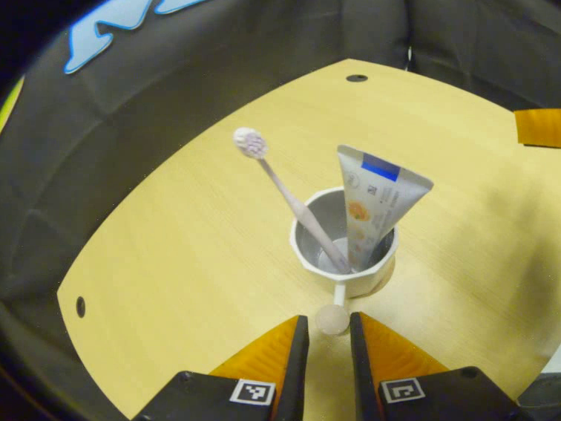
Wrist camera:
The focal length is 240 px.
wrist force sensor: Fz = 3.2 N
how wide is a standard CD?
A standard CD is 12 cm in diameter.
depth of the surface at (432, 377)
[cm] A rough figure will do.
Looks like 5 cm.
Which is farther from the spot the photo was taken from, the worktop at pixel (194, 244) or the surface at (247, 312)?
I think the worktop at pixel (194, 244).
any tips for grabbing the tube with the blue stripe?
Grip gently, don't squeeze the middle
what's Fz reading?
Fz is reading 3.2 N.
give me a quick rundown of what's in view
A pale cup holding a toothbrush and a tube stands on a light wood-look table. Two orange and black gripper fingers come in from the bottom of the frame, with the cup's handle end at their tips. Dark padded material surrounds the far side of the table.
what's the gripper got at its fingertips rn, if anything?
Round end of the cup's handle, maybe not gripped yet
